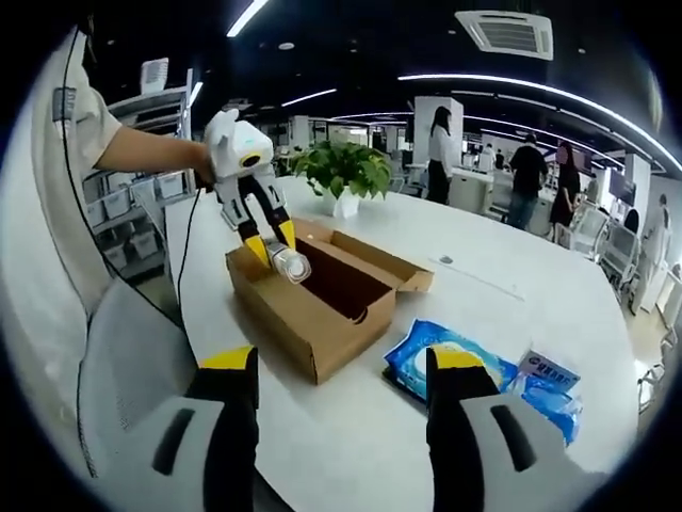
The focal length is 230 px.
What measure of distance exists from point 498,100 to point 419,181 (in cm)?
304.0

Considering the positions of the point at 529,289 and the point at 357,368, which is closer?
the point at 357,368

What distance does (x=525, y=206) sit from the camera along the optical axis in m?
1.963

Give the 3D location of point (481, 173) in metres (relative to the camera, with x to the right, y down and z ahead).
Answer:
(3.083, -1.740, 4.047)

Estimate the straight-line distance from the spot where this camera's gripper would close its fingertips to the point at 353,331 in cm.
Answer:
14.3

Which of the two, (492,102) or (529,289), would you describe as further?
(492,102)

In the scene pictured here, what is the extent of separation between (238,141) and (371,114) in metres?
6.400

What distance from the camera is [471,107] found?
4.419m

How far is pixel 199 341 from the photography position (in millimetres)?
311

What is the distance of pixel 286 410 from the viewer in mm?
226

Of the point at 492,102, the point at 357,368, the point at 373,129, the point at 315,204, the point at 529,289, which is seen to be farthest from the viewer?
the point at 373,129

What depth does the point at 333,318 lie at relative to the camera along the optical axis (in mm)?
382

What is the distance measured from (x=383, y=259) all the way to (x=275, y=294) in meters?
0.250

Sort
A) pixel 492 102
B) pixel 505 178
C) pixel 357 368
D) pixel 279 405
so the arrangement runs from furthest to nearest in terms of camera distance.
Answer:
1. pixel 492 102
2. pixel 505 178
3. pixel 357 368
4. pixel 279 405

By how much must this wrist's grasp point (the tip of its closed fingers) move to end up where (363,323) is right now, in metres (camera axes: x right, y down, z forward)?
(0.018, 0.036, 0.150)

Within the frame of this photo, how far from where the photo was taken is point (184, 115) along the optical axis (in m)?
1.570

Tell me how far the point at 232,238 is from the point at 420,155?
5.414 metres

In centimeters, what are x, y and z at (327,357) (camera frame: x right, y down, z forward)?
(-1.6, 12.6, 24.6)

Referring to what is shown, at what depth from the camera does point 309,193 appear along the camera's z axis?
126.7cm

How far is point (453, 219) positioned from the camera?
0.885 m

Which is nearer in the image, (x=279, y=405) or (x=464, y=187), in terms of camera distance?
(x=279, y=405)

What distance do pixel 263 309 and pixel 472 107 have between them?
22.290 feet

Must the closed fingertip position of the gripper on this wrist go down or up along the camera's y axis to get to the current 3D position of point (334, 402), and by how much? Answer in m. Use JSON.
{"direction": "down", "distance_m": 0.137}

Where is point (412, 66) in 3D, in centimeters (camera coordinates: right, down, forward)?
(131.4, -341.0, 292.1)

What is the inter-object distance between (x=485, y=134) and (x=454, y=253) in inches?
248.58

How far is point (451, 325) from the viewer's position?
13.95 inches

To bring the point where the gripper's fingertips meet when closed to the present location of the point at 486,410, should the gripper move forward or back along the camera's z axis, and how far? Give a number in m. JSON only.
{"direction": "back", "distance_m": 0.079}
